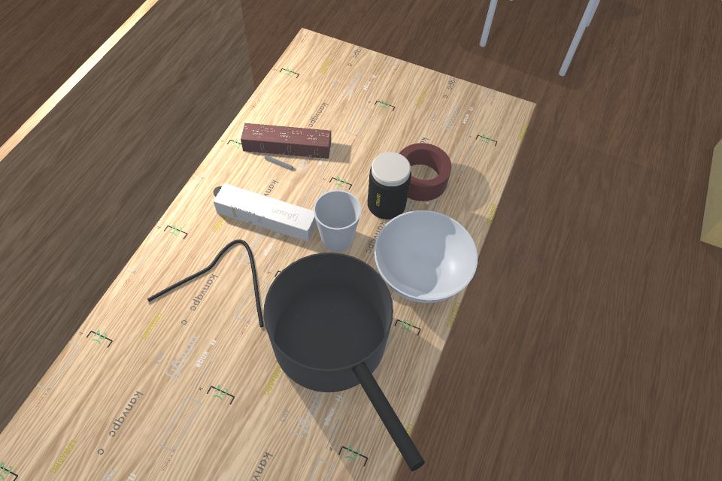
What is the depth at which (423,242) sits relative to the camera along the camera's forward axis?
109.7cm

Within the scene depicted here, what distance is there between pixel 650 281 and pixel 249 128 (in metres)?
1.584

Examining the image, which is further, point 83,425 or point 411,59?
point 411,59

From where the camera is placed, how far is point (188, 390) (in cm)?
95.1

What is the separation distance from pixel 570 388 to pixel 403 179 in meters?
1.178

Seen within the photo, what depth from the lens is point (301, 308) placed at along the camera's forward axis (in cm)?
102.8

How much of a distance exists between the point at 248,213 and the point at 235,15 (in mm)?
626

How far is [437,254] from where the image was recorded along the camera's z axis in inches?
42.97

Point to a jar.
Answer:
(389, 185)

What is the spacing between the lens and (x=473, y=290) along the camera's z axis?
204.4 cm

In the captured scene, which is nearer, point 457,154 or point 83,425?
point 83,425

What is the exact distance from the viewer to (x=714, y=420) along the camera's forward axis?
183.8cm

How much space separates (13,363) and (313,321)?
0.614 m

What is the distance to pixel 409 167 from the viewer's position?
3.445 feet

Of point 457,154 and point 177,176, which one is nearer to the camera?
point 457,154

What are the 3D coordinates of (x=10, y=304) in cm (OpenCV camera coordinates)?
(-64.0, 11.6, 107.3)

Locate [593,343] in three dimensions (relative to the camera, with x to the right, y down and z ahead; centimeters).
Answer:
(77.2, 34.4, 195.7)

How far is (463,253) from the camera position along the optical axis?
3.481ft
